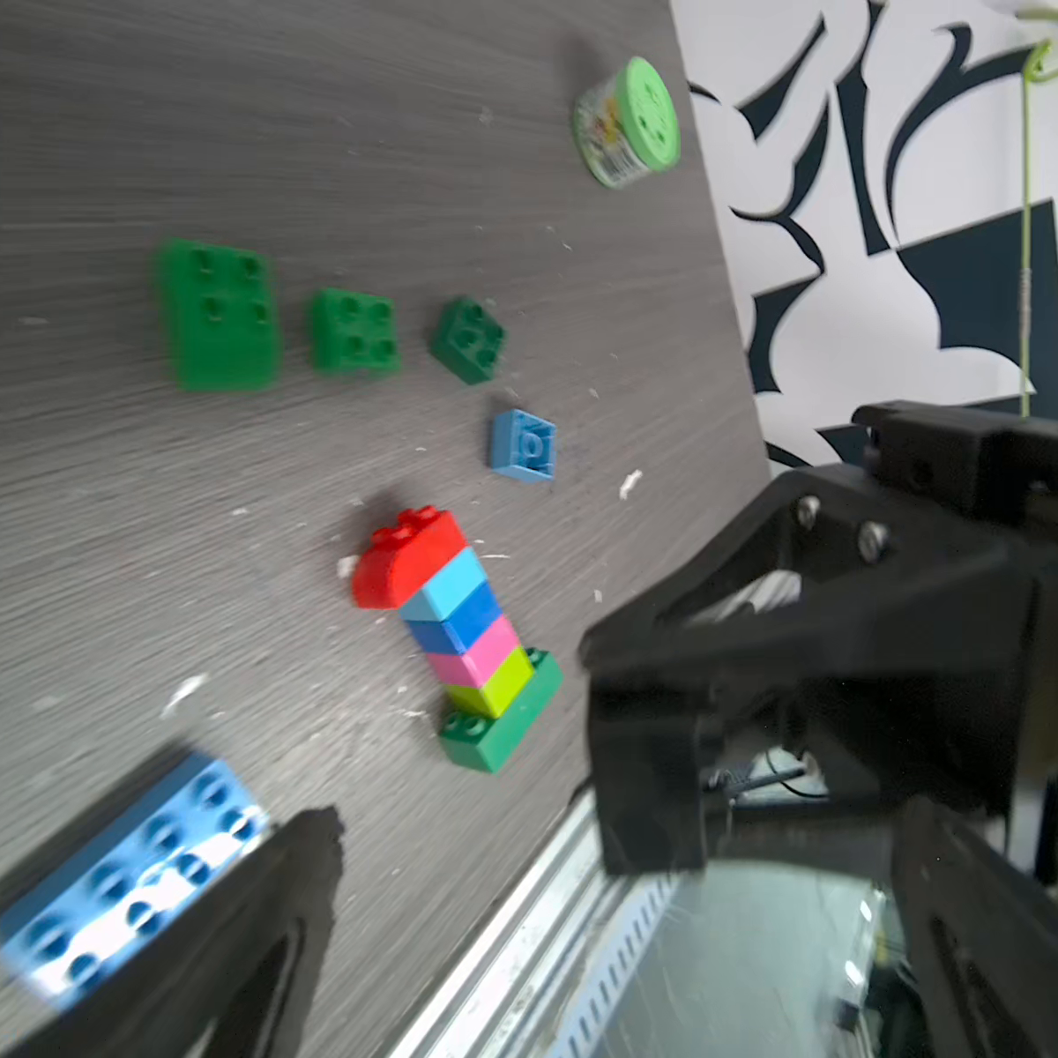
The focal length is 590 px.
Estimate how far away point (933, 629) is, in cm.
10.2
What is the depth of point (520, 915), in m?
0.338
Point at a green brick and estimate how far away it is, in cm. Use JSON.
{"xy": [216, 280], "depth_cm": 21.8}
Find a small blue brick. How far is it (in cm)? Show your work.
Position in the image: (521, 435)
Edges: (522, 479), (524, 412)
Span in pixels = √((524 − 522)² + (479 − 412)²) = 67 px
Actual span ≈ 3.8 cm
Depth = focal length × actual span / span in pixels = 590 × 3.8 / 67 = 33.5 cm
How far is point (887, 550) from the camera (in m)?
0.118
